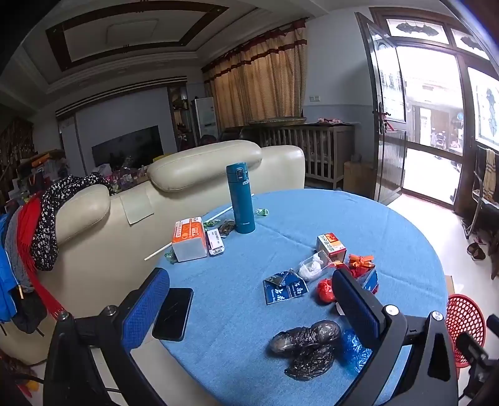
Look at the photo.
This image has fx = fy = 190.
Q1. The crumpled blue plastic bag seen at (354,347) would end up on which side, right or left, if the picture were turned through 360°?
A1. Right.

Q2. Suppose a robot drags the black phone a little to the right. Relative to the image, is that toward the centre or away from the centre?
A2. Toward the centre.

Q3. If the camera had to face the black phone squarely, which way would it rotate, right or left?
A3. Left.

